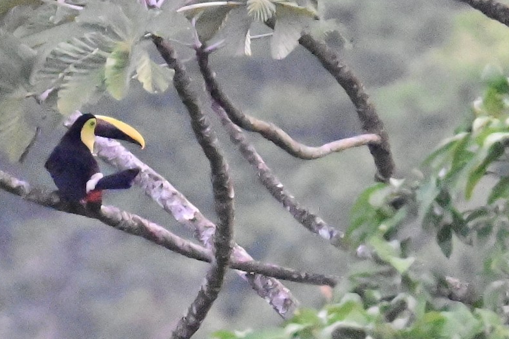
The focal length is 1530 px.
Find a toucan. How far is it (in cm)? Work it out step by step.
Pixel: (83, 162)
Opposite edges: (64, 200), (114, 118)
Size in the image = √((114 - 64)² + (200 - 118)²) = 96 px
Physical size ≈ 28.5 cm
Distance = focal length × physical size / size in the image = 1530 × 28.5 / 96 = 454.2 cm
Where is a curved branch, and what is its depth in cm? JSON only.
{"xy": [140, 228], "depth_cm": 409.3}
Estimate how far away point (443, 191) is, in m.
3.092
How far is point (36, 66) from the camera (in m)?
3.259
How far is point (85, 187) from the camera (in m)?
4.411
